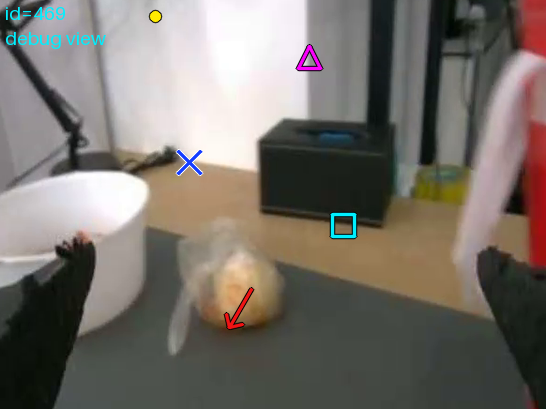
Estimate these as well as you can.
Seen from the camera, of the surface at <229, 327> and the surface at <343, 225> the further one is the surface at <343, 225>.
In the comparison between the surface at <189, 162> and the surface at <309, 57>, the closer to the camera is the surface at <309, 57>.
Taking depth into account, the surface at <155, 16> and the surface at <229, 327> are 26 inches apart.
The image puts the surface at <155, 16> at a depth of 39 inches.
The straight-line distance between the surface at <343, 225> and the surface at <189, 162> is 17 inches.
